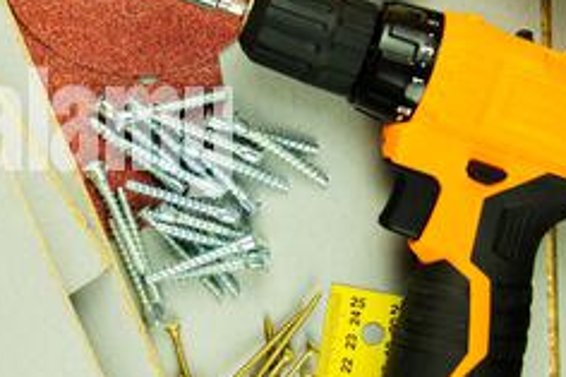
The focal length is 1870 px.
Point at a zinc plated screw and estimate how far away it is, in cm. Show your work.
Location: (125, 241)
Opposite edges: (94, 162), (154, 322)
Span in the image = √((154 - 94)² + (322 - 162)²) = 171 px
Real span ≈ 7.0 cm
Distance = focal length · real span / span in the image = 1870 · 7.0 / 171 = 76.5 cm
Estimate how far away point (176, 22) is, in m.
0.766
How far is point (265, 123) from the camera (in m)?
0.769
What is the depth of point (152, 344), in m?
0.754
